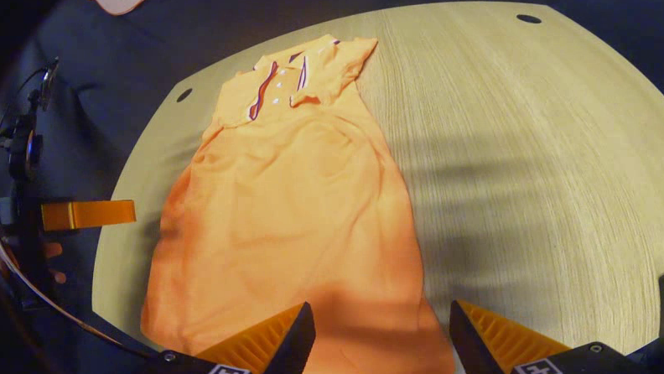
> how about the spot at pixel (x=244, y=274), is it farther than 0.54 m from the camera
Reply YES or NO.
NO
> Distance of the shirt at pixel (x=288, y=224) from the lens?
The shirt at pixel (x=288, y=224) sits about 25.5 cm away.
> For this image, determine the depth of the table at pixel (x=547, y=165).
Around 19.2 cm.
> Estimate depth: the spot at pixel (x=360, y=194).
I'd say 24.3 cm.
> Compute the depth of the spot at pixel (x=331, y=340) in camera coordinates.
I'd estimate 18.3 cm.
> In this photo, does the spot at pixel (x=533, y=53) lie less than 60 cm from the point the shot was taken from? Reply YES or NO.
YES
